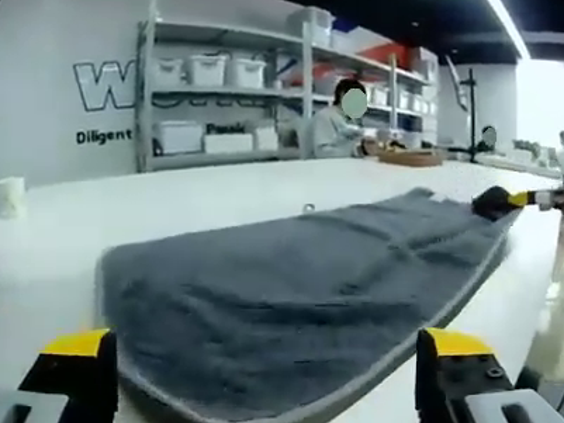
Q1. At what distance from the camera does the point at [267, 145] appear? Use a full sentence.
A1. The distance between the lens and the point at [267, 145] is 289.1 centimeters.

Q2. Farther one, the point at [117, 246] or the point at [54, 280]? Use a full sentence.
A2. Between the point at [117, 246] and the point at [54, 280], the more distant from the lens is the point at [117, 246].

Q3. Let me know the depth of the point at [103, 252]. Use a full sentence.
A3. From the viewpoint of this photo, the point at [103, 252] is 34.1 centimeters away.

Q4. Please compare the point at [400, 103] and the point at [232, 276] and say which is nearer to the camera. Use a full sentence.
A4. Weighing the point at [400, 103] against the point at [232, 276] for camera distance, the nearer is the point at [232, 276].

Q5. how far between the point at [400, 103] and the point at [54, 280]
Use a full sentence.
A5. The point at [400, 103] and the point at [54, 280] sit about 425.1 centimeters from each other.

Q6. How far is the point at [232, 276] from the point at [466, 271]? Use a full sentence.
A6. The actual distance between the point at [232, 276] and the point at [466, 271] is close to 26.1 centimeters.

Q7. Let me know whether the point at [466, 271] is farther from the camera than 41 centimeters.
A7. No

